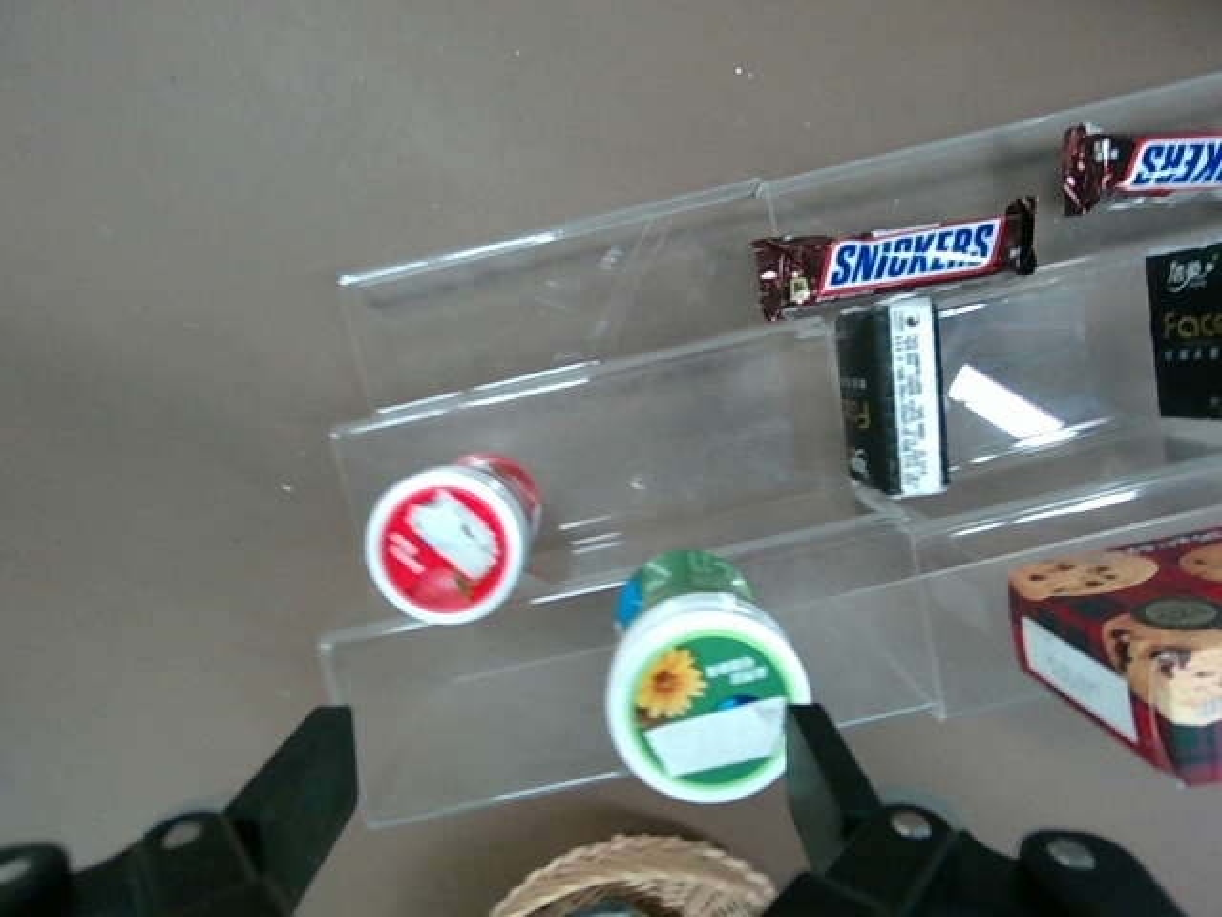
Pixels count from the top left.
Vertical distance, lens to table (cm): 42.0
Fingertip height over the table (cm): 26.9
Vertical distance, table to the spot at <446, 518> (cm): 16.9
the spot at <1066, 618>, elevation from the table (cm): 18.6
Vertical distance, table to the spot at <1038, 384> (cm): 1.5
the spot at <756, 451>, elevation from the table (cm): 0.0
